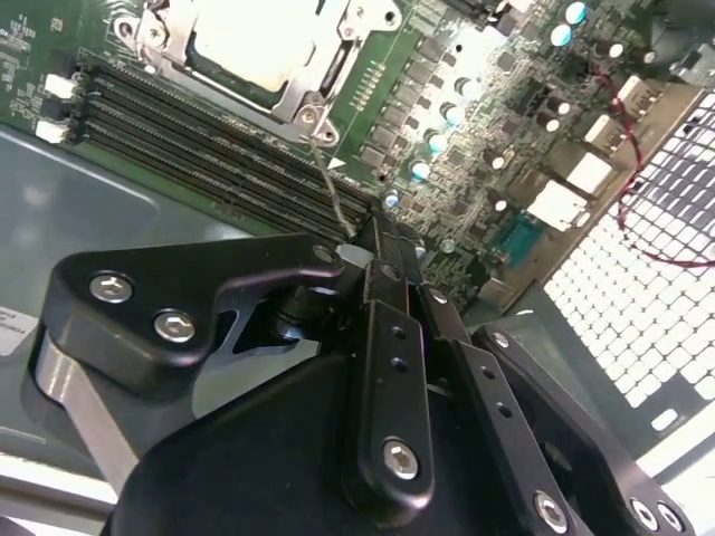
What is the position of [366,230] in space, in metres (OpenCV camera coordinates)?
(0.004, -0.013, 0.157)

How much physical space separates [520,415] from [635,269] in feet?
0.37

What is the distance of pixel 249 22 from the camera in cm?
17.4

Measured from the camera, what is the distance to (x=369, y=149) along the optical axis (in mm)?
201

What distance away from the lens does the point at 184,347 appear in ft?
0.22

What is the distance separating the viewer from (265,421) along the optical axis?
0.218 ft

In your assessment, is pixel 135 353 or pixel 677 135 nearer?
pixel 135 353

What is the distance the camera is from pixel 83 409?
68 millimetres

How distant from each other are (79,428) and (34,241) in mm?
189

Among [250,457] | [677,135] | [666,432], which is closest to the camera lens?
[250,457]

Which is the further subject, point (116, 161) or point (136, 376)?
point (116, 161)

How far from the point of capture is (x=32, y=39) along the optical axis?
0.18m

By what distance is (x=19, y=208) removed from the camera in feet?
0.67

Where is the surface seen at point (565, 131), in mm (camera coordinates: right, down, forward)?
(98, -63, 205)

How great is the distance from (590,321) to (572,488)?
0.10 metres

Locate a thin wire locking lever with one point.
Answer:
(332, 184)

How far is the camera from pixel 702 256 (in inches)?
5.60

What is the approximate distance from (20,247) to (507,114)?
9.62 inches
